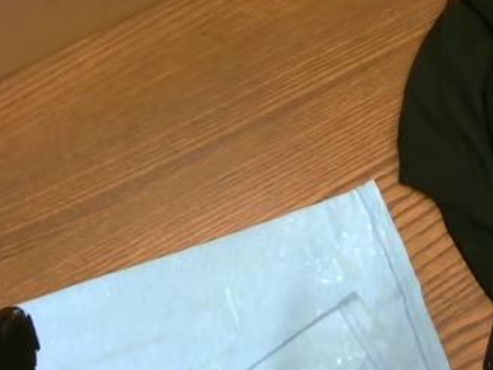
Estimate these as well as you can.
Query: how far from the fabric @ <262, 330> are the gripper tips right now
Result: 0.255 m
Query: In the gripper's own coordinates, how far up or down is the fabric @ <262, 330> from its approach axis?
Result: down 0.177 m
